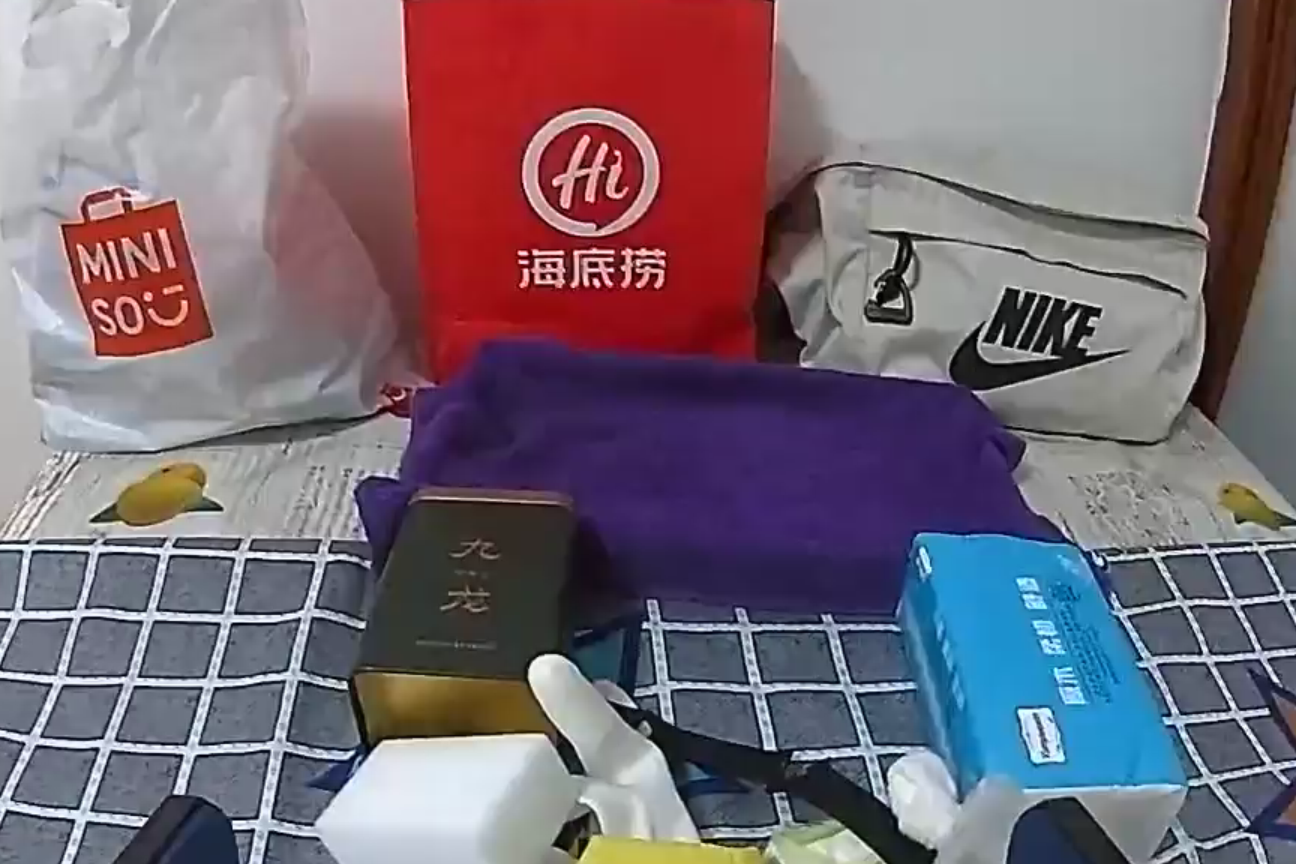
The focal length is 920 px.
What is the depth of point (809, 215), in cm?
62.7
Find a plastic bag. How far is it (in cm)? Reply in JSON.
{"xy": [194, 281], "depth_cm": 47.3}
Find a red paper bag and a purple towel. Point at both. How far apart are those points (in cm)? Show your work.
Red paper bag: pixel (585, 132), depth ≈ 53.2 cm
Purple towel: pixel (711, 477), depth ≈ 54.7 cm
Gap in the image plane ≈ 22.8 cm
Depth gap = 54.7 - 53.2 = 1.5 cm
Straight-line distance = √(gap in the image plane² + depth gap²) = √(22.8² + 1.5²) = 22.8 cm
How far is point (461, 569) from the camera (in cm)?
37.4
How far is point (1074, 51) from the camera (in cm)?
64.1
